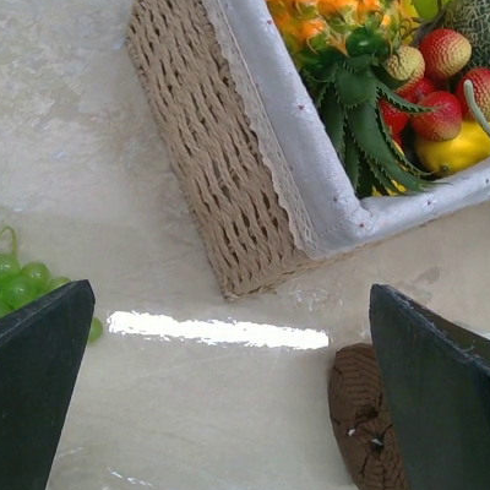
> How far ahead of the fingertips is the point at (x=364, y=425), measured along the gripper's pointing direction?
30 millimetres forward.
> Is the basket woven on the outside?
Yes, it is woven.
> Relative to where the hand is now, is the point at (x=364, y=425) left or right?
The point at (x=364, y=425)? right.
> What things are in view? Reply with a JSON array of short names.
["woven basket with white cloth lining", "pineapple", "red lychee-like fruits", "yellow fruit", "green grapes", "brown object with a cracked-looking surface", "dark gripper fingers"]
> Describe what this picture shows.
A gripper's two dark fingers hover over a pale, shiny surface with a cloth-lined woven basket of colourful fruit, a bunch of green grapes at the left and a brown, cracked-looking object at the lower right.
